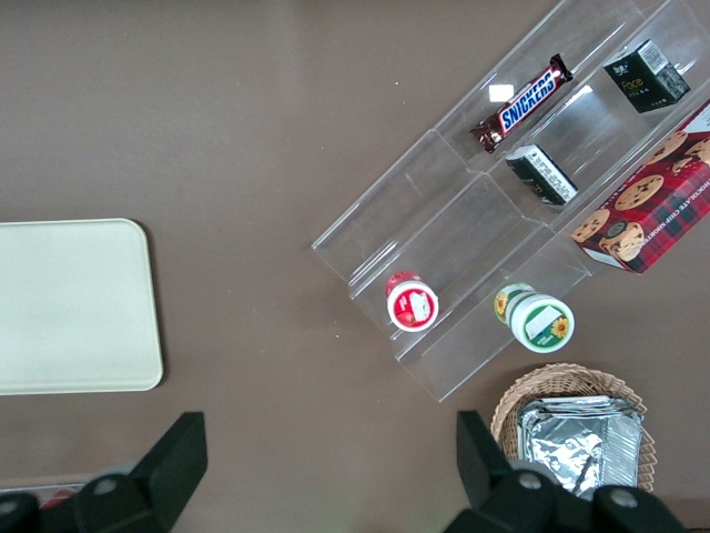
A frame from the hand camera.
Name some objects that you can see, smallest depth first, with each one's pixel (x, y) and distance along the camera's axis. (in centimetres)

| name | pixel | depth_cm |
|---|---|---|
| white green-lidded container | [543, 323] | 38.2 |
| red white small cup | [412, 305] | 42.0 |
| small black box | [530, 163] | 46.1 |
| brown chocolate bar | [494, 129] | 50.2 |
| clear acrylic tray | [452, 212] | 60.3 |
| round wicker basket | [558, 380] | 62.8 |

